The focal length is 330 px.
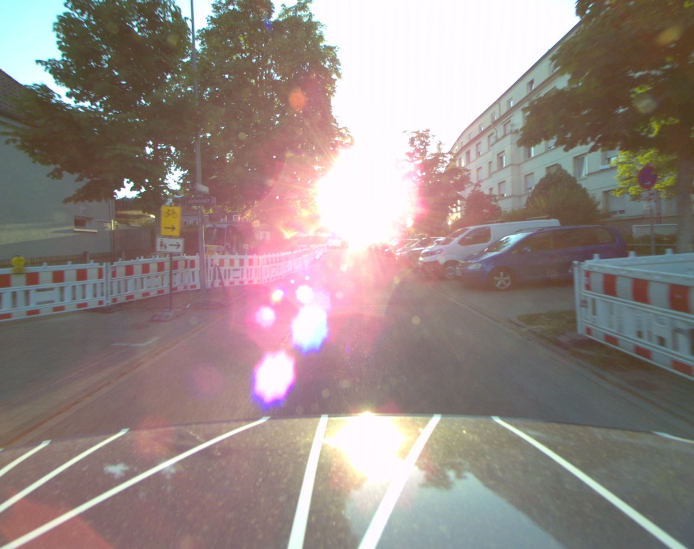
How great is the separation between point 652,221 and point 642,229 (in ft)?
9.56

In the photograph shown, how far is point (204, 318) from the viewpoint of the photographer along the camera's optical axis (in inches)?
292

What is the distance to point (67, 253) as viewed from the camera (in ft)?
43.7

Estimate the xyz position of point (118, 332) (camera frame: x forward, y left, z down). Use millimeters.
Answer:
(6199, 4404, 1114)

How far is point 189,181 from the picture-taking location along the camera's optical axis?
19.9 meters

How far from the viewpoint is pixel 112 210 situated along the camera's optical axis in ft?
52.6

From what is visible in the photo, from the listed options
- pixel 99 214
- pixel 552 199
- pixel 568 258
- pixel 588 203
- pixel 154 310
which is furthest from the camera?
pixel 552 199

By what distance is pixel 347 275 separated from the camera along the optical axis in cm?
1492

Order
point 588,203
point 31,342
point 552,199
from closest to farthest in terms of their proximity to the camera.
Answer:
1. point 31,342
2. point 588,203
3. point 552,199

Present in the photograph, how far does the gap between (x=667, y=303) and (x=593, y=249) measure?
665cm

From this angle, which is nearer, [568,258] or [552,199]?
[568,258]

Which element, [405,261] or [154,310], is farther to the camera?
[405,261]

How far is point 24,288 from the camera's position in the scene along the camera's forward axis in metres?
5.95

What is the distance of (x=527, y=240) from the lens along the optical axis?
9145 millimetres

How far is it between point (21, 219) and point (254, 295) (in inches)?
366

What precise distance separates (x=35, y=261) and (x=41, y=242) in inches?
123

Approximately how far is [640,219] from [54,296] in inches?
1066

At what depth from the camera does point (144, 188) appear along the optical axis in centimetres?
734

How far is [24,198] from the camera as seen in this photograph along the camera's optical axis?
442 inches

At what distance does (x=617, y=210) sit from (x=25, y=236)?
29763 millimetres

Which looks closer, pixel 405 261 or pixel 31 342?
pixel 31 342

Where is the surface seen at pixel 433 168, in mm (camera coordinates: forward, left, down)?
(19753, -5063, -6305)

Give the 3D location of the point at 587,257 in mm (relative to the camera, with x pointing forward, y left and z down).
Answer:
(9050, -6162, -471)
